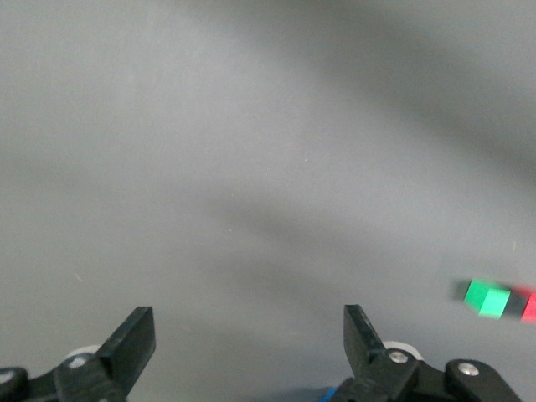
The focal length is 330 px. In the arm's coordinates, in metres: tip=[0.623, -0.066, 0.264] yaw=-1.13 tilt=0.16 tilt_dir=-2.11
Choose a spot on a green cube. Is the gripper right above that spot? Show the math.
Green cube: pixel (487, 297)
Spot straight below the gripper: (244, 207)
Gap right in the picture ≈ 0.337 m
Gap up in the picture ≈ -0.139 m
Picture right, in the arm's axes = (cos(yaw), sin(yaw)) = (cos(-1.13), sin(-1.13)) = (0.427, -0.904)
Picture up, in the arm's axes = (-sin(yaw), cos(yaw)) = (0.904, 0.427)
Move = gap right × picture right + gap up × picture up = 0.337 × (0.427, -0.904) + (-0.139) × (0.904, 0.427) = (0.018, -0.364) m
Goal = tip + move = (0.623, -0.066) + (0.018, -0.364) = (0.641, -0.430) m
Length of the move = √(0.018² + (-0.364)²) = 0.364 m
Lined up (within 0.02 m)? 0.364 ≥ 0.02, so no
